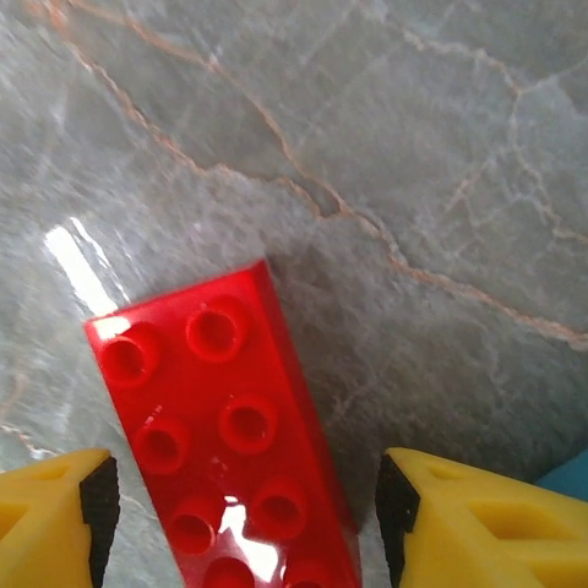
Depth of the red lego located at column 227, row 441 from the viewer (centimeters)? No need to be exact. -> 8cm
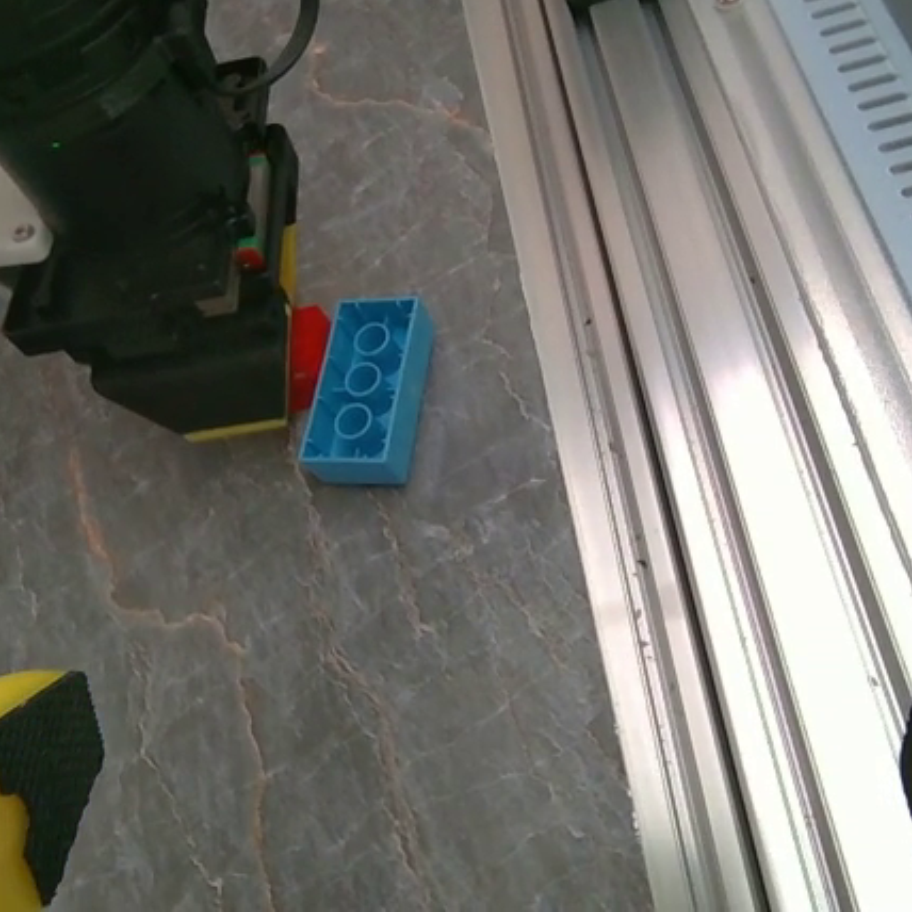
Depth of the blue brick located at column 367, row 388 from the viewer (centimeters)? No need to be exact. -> 29cm
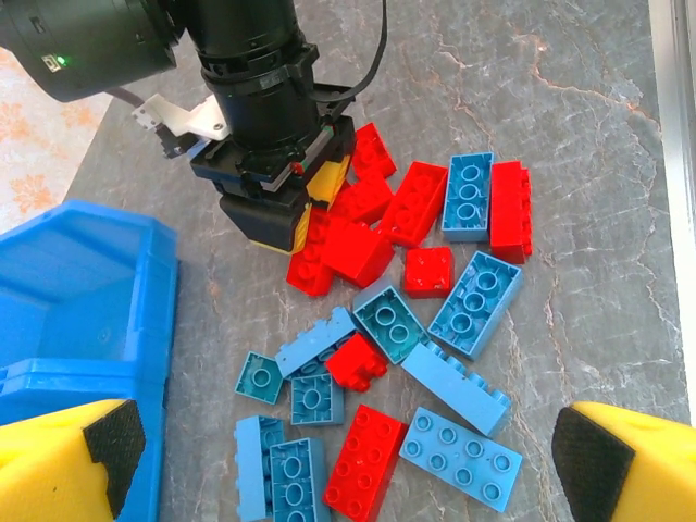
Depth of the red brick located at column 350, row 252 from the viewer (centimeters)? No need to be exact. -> 32cm
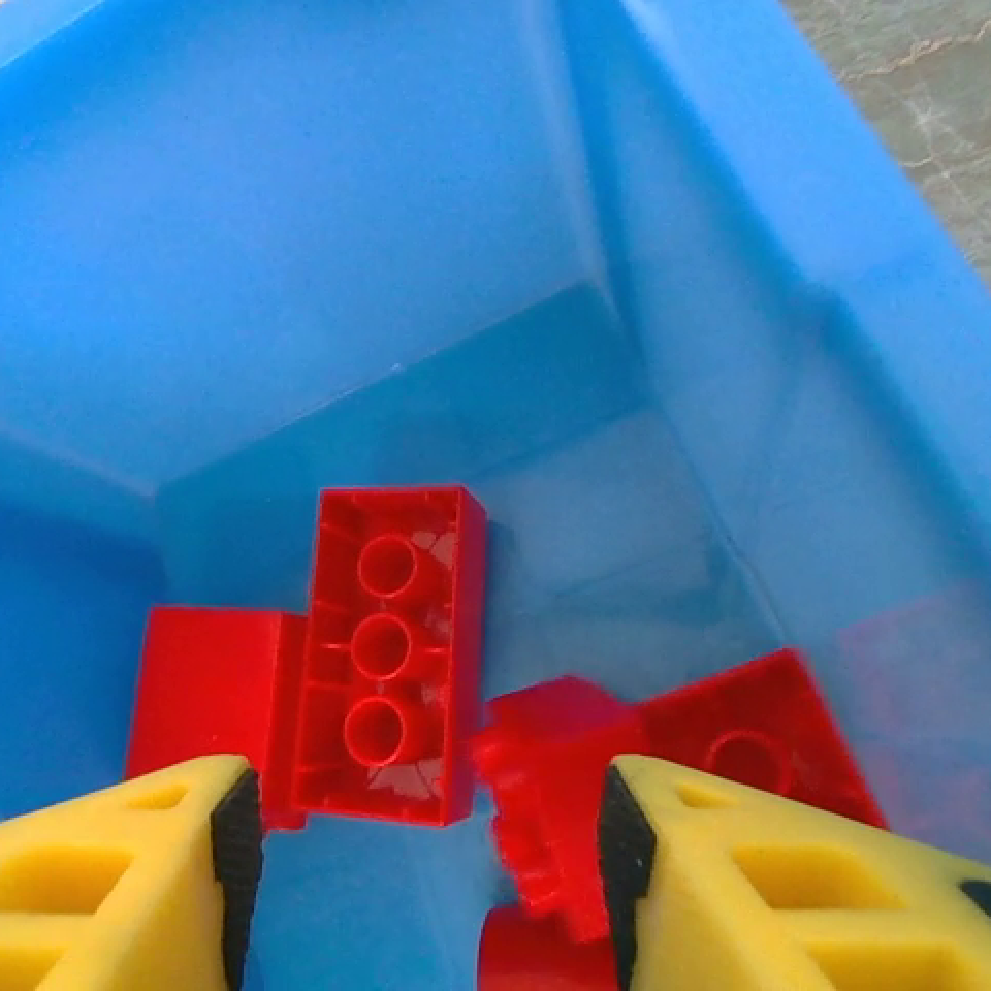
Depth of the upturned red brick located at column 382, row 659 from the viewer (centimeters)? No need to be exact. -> 16cm
